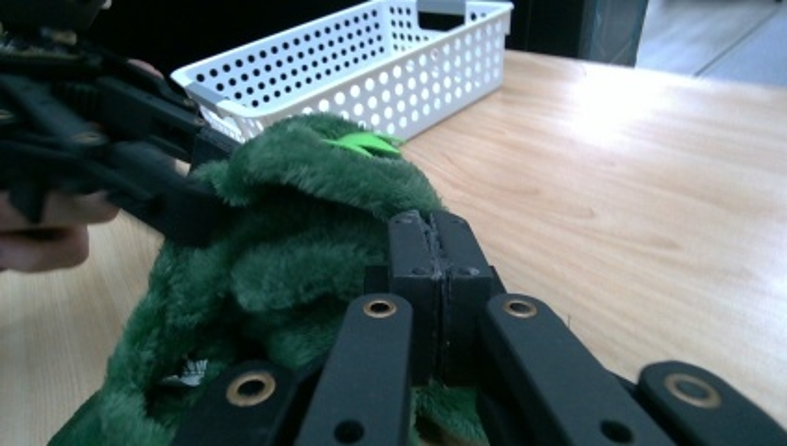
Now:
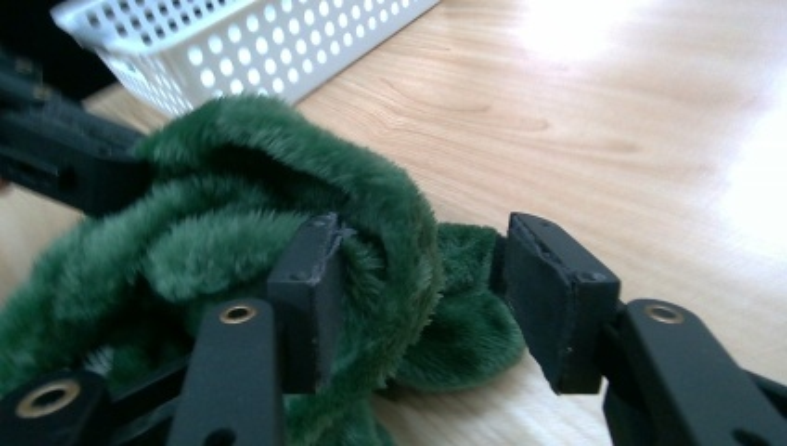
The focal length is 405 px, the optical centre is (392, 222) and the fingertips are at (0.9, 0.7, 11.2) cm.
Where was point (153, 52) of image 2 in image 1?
[256, 116]
